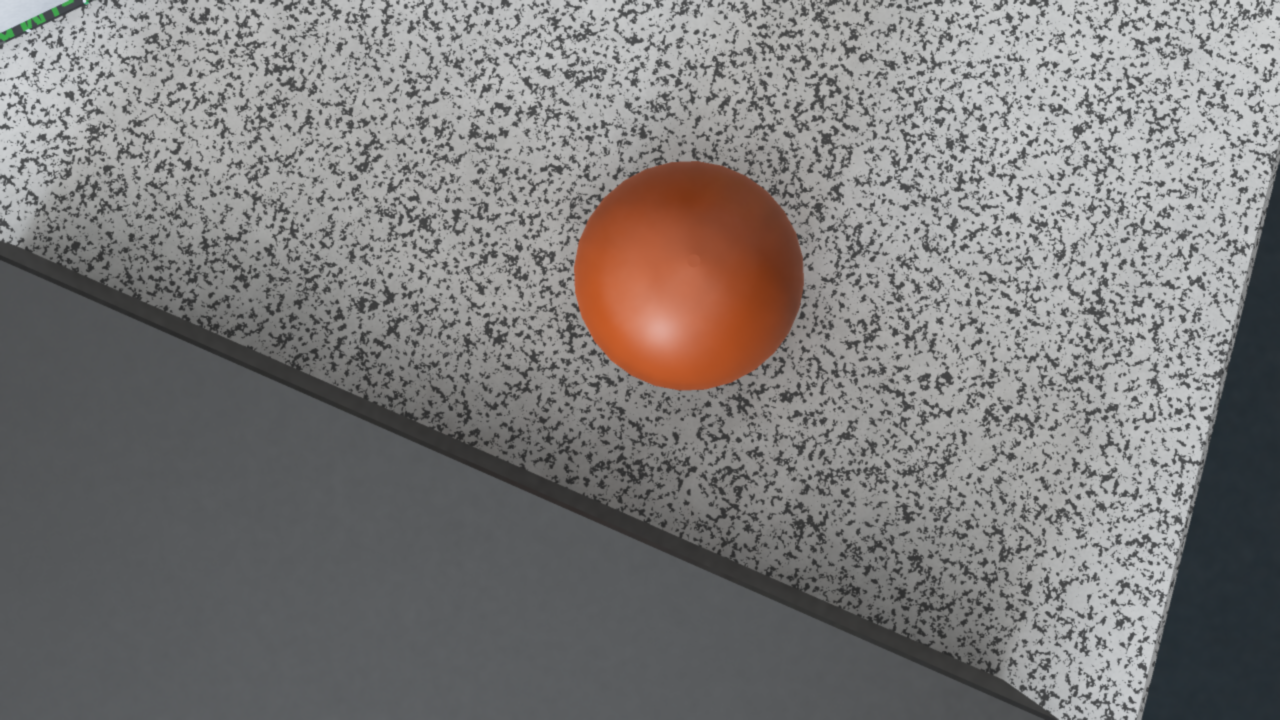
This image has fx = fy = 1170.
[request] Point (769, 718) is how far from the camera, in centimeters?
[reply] Roughly 21.4 centimetres from the viewpoint.
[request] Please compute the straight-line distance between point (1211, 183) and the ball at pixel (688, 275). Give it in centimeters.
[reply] ~12.8 centimetres
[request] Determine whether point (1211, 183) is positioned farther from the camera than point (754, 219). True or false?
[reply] true
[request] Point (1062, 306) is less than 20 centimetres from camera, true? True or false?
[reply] false
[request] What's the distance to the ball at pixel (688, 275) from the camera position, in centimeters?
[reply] 21.1 centimetres.
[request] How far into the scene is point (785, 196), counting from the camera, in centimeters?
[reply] The depth is 25.7 centimetres.
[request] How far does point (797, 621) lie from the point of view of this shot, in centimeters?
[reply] That's 21.5 centimetres.
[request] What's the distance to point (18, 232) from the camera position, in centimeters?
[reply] Estimated at 25.7 centimetres.
